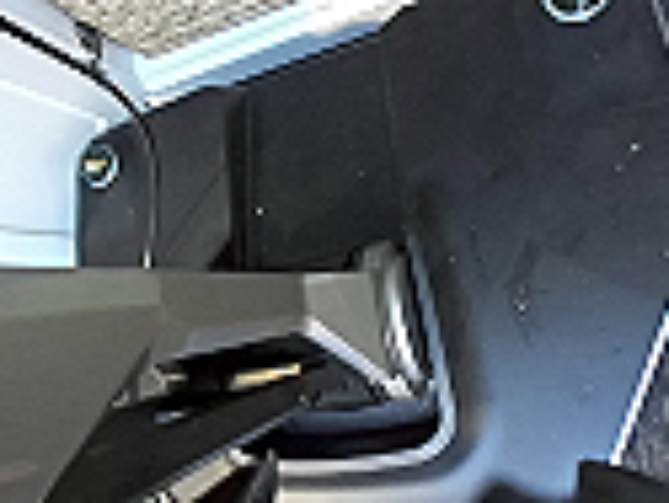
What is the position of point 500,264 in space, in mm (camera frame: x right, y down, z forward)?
(137, 11, 381)

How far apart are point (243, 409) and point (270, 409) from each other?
2.0 cm

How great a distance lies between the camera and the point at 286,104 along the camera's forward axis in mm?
546

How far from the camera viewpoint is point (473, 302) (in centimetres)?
38.5

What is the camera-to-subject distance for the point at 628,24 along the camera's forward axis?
0.371 m

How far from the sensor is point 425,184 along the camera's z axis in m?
0.420

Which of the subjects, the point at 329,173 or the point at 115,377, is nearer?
the point at 115,377

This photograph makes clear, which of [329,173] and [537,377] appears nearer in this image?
[537,377]

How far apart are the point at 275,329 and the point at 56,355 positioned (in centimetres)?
11.6

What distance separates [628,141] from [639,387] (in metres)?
0.188

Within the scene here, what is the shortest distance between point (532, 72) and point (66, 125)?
0.604 meters

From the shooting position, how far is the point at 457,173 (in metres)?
0.410

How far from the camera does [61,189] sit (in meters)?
0.639

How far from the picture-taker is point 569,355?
13.74 inches

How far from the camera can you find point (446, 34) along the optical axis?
1.436ft

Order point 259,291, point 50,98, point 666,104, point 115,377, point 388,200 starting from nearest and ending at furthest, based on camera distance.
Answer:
1. point 115,377
2. point 259,291
3. point 666,104
4. point 388,200
5. point 50,98

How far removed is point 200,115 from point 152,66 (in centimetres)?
34.8

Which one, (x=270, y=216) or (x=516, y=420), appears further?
(x=270, y=216)

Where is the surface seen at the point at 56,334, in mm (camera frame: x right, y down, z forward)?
(-74, 22, 127)

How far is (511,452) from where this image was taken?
1.161 ft

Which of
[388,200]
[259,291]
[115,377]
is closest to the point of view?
[115,377]

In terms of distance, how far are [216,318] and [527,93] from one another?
13.37 inches

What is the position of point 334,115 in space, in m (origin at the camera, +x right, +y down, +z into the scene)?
(0.000, -0.149, 0.513)
